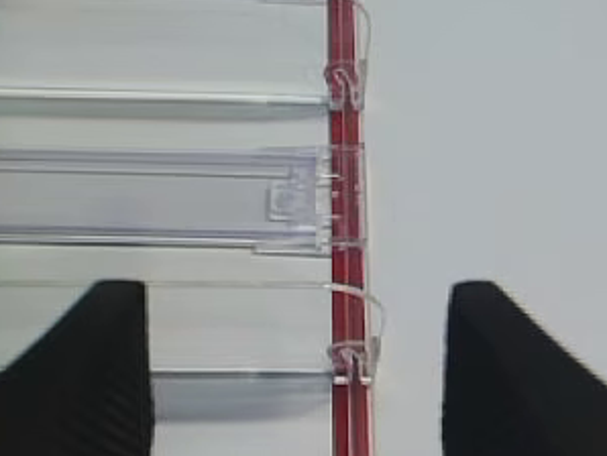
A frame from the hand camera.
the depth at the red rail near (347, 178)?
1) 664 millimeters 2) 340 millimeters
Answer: 2
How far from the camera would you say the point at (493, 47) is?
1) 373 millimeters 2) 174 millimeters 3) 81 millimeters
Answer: 1
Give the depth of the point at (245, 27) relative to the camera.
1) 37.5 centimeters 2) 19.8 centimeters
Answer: 1
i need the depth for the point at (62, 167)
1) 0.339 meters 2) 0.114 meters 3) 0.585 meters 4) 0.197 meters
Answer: 1
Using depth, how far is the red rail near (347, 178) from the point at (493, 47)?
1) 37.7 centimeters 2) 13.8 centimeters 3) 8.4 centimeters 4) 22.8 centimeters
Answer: 3
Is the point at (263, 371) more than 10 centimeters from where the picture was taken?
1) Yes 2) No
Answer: 1
